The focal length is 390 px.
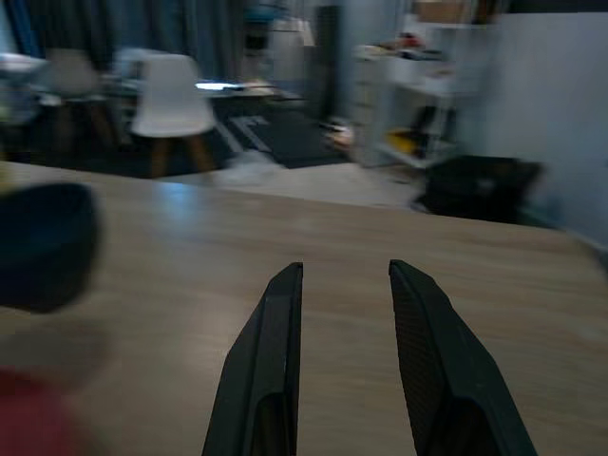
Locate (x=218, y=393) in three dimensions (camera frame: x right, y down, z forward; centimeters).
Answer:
(-1.6, 3.1, 6.9)

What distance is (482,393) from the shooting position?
0.064 meters

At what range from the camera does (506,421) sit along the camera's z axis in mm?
62

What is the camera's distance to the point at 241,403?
0.209 ft

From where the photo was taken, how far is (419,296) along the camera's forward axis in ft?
0.277

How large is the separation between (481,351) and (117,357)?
0.960ft

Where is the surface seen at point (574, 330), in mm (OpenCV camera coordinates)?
(235, 94, 332)

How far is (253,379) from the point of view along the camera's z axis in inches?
2.60

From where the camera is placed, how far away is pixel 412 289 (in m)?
0.088

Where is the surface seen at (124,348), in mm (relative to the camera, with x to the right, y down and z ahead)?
(-142, 99, 299)

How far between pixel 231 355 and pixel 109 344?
0.912 feet

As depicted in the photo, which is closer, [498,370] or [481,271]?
[498,370]

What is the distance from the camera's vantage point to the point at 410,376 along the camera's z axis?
0.084 metres

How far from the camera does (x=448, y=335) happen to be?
7.3 centimetres

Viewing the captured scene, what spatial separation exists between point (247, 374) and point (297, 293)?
2.4 centimetres

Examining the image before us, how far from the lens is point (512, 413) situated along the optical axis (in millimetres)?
63
